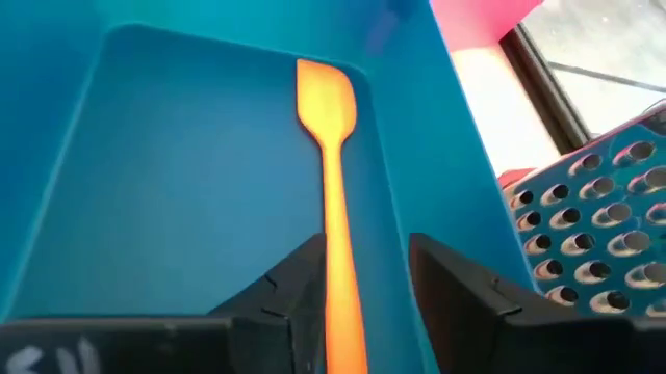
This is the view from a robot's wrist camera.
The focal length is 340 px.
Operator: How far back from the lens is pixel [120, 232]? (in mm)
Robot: Approx. 143 mm.
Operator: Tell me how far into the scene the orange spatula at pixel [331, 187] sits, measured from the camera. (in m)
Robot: Approx. 0.183 m.
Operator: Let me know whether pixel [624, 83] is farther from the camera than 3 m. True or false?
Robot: False.
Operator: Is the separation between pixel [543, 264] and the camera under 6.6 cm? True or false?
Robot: False.
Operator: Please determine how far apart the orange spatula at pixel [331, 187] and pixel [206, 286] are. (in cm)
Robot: Approx. 7.9 cm.
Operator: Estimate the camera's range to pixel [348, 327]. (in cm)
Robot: Approx. 14.9 cm.
